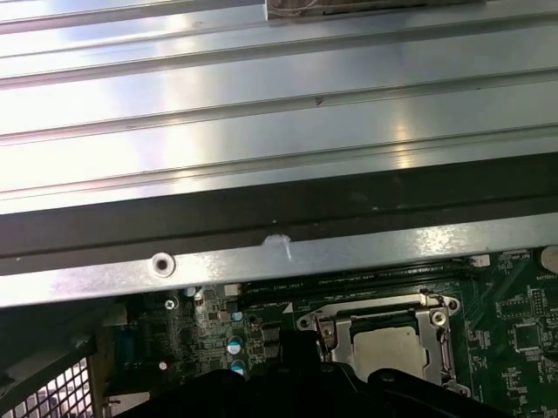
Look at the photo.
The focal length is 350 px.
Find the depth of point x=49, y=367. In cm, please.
about 15 centimeters

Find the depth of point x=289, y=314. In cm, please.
about 22 centimeters

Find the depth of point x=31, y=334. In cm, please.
about 11 centimeters

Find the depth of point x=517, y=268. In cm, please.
about 22 centimeters

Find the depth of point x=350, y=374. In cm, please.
about 11 centimeters

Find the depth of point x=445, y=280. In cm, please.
about 21 centimeters

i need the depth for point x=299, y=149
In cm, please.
about 25 centimeters

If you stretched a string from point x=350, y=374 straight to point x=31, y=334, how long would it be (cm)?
about 11 centimeters

